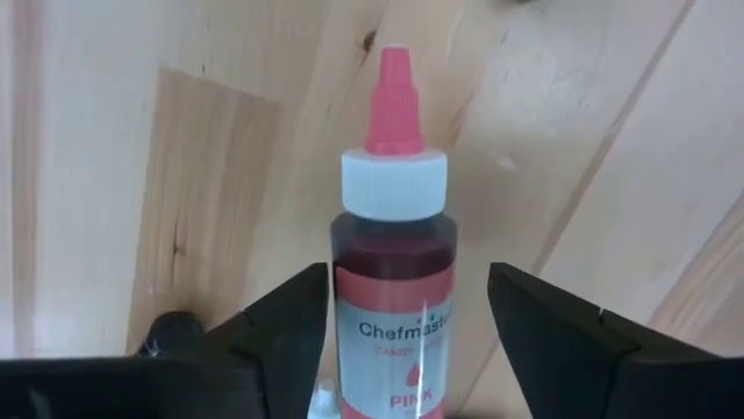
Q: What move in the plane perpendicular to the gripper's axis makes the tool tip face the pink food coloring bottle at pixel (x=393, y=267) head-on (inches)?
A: left by 0.2 / up by 0.5
